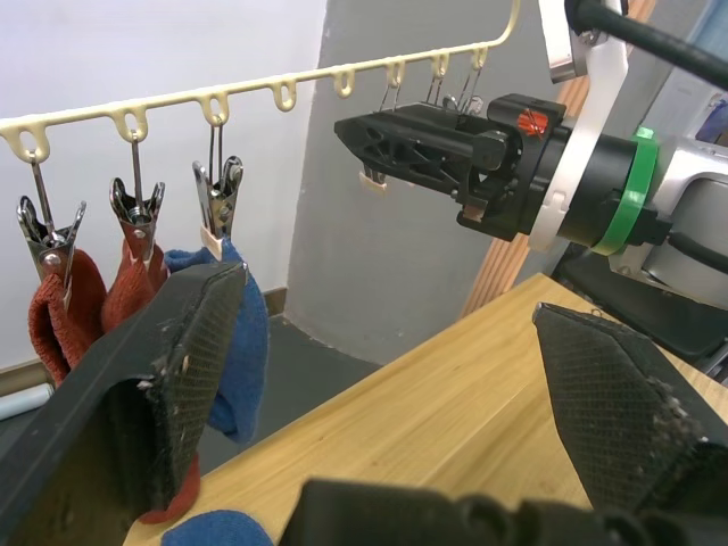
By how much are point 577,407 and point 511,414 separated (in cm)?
34.8

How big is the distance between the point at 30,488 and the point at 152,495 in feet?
0.074

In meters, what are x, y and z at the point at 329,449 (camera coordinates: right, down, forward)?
(-0.023, 0.148, 0.366)

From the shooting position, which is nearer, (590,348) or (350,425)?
(590,348)

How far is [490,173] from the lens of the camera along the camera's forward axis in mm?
179

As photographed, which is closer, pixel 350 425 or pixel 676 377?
pixel 676 377

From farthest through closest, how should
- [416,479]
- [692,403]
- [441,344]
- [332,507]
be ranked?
[441,344] > [416,479] > [692,403] > [332,507]

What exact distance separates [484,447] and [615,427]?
1.080 ft

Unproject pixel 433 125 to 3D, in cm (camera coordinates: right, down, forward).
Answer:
(3.1, -5.9, 18.1)

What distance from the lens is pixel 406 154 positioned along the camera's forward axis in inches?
7.24

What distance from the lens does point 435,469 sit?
355mm

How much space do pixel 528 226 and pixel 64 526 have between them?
0.178 meters

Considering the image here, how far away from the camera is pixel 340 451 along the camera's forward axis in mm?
366

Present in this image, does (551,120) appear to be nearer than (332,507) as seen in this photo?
No

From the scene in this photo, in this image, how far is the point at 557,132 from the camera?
0.576 feet

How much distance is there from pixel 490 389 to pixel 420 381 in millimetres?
68

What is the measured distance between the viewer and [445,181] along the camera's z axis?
7.25 inches

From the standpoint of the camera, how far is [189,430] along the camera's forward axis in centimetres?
7.2

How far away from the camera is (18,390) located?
0.884m

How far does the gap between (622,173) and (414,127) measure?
0.273ft

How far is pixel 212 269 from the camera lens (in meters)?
0.090

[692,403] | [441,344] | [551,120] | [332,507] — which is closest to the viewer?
[332,507]

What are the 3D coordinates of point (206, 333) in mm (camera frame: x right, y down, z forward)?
(-26, 11, 76)
